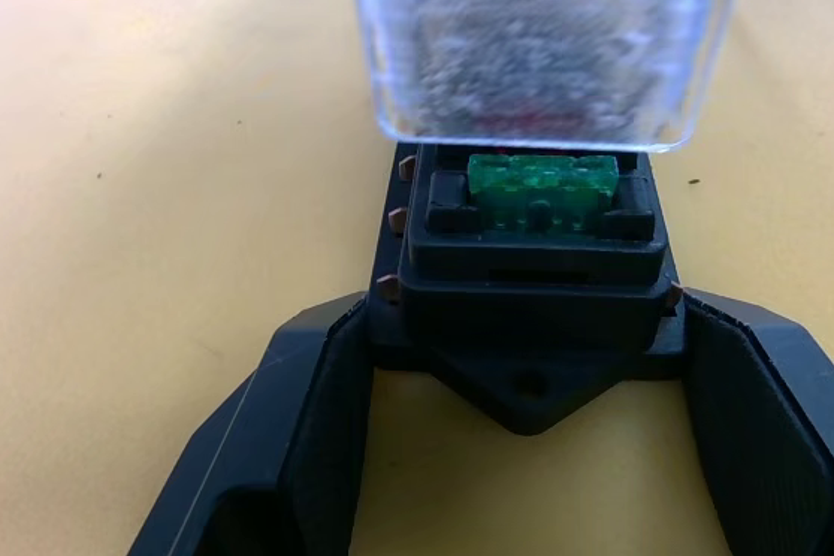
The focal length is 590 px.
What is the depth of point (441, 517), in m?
0.085
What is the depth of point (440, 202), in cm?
8.5
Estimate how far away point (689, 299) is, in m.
0.091
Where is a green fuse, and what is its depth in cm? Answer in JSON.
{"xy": [544, 196], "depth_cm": 8.4}
